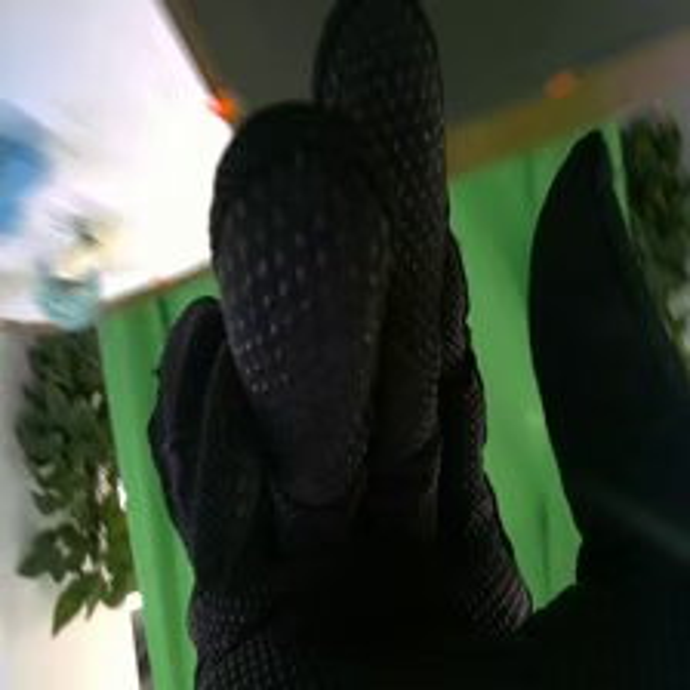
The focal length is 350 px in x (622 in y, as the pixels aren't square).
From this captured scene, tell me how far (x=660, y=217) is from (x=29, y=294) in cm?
292.1

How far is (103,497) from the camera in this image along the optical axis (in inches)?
108.23

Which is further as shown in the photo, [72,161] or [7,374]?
[7,374]

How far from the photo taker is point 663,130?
84.37 inches

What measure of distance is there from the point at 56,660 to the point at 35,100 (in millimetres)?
3320

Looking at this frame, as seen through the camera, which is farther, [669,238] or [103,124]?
[669,238]

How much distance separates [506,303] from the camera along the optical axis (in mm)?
1190

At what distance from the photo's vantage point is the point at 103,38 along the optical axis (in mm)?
154

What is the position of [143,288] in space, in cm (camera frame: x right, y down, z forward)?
(-24.0, -3.6, 40.5)

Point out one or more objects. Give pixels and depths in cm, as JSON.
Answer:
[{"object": "blue blossom", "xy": [20, 161], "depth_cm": 19.0}]

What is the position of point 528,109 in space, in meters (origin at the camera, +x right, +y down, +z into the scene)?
(0.183, -0.134, 0.352)

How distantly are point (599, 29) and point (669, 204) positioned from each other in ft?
8.556

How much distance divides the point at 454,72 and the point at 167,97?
19.9 centimetres

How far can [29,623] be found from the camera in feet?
7.723

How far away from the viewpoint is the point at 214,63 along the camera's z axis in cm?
18.2

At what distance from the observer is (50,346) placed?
259.1 centimetres

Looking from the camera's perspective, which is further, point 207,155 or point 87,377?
point 87,377

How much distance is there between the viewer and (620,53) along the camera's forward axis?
0.313 m
